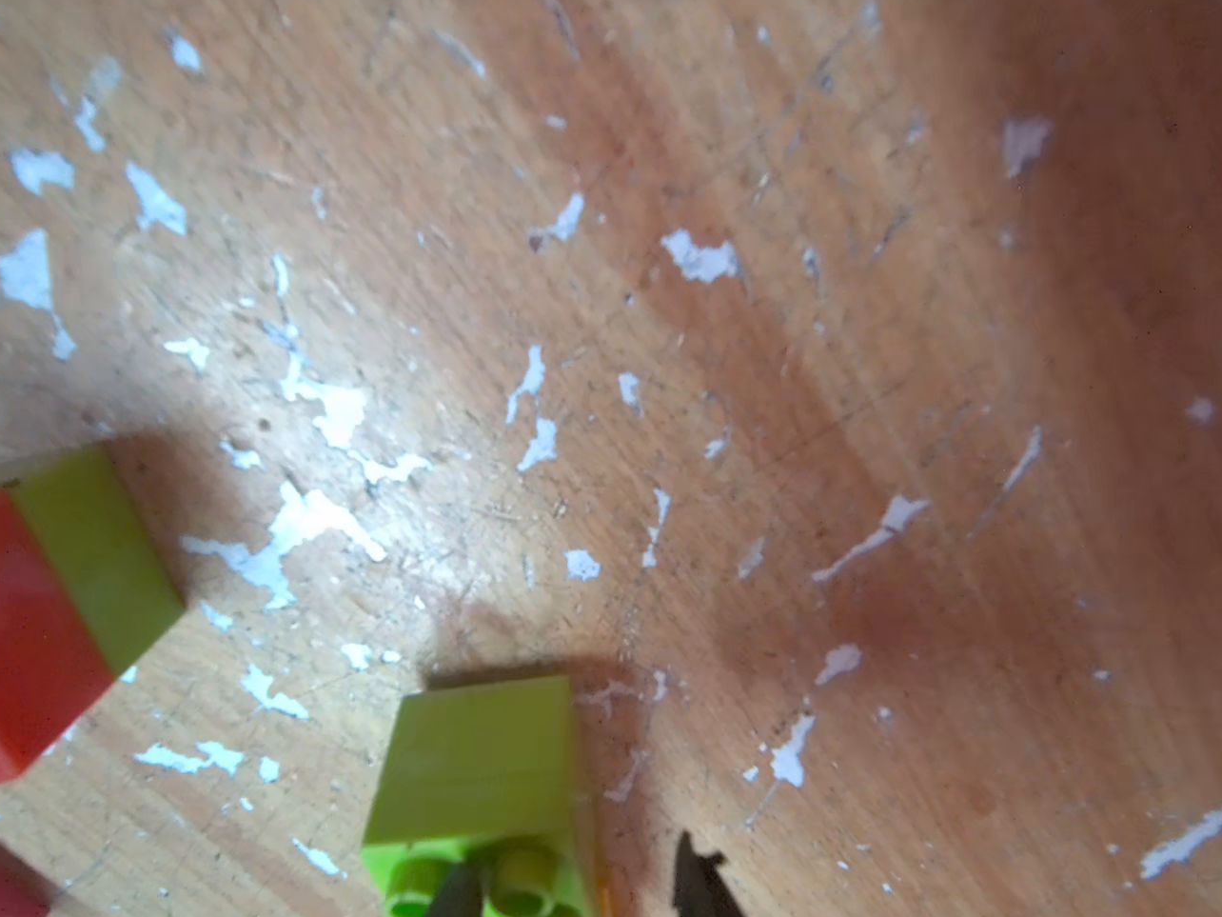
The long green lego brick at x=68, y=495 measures 1.5 cm across.
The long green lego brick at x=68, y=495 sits 9.7 cm from the camera.
